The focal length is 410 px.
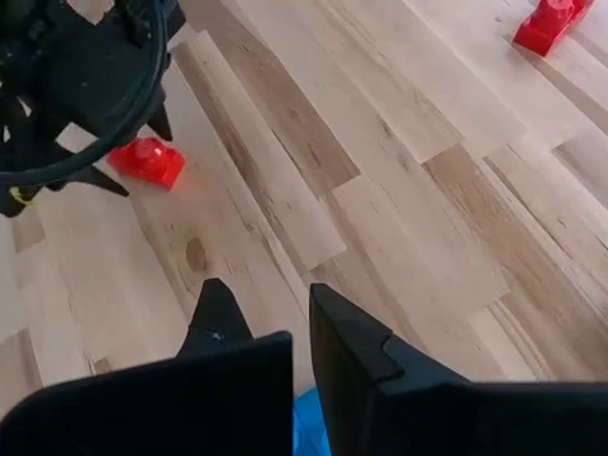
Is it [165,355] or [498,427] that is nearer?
[498,427]

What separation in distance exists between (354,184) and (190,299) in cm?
16.3

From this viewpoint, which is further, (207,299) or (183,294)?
(183,294)

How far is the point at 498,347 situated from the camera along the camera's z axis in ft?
0.961

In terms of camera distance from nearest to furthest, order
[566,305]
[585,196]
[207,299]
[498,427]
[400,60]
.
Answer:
[498,427] → [207,299] → [566,305] → [585,196] → [400,60]

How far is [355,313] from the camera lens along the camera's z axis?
0.085 meters

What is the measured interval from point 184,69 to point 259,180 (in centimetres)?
15.4

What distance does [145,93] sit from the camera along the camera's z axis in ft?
0.709

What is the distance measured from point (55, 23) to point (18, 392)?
0.275 meters

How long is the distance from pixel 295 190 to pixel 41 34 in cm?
20.6

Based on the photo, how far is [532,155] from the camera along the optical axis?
340 mm

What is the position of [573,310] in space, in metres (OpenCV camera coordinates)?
(0.186, 0.058, 0.297)

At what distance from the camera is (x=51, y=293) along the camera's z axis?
335 millimetres

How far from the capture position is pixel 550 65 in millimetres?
367

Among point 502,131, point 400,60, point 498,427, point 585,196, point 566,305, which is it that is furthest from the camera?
point 400,60

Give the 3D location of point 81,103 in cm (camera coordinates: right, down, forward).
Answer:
(-11.8, -6.6, 20.9)

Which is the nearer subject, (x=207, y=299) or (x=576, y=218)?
(x=207, y=299)

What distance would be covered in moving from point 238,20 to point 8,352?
0.377m

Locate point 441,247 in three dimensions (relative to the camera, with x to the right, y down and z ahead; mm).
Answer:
(104, 15, 321)

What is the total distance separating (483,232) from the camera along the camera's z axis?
0.322 m

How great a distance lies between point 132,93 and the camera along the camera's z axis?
0.700 feet

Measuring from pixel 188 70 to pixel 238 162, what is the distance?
0.409 feet

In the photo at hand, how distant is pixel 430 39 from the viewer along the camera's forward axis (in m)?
0.389
